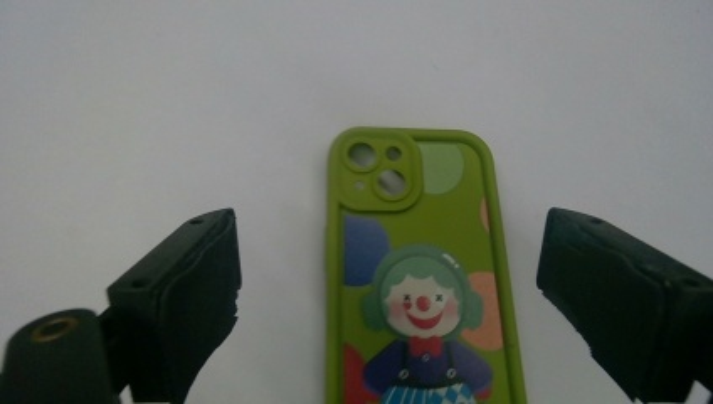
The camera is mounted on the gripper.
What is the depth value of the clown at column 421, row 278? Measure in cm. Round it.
approx. 15 cm
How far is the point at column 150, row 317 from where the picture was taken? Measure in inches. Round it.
approx. 2 in
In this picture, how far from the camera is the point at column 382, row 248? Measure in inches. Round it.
approx. 6 in
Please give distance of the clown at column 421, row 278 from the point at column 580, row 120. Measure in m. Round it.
approx. 0.13 m
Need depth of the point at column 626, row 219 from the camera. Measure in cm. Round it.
approx. 18 cm
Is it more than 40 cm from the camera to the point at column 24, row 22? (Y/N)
N
